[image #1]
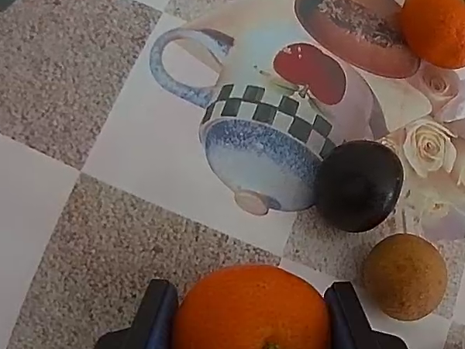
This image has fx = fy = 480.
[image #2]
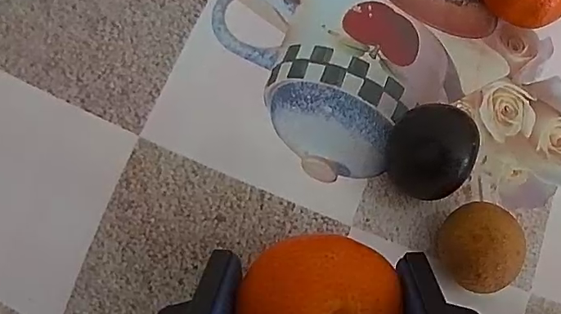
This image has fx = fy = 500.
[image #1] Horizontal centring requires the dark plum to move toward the left.
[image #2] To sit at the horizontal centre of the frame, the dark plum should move left.
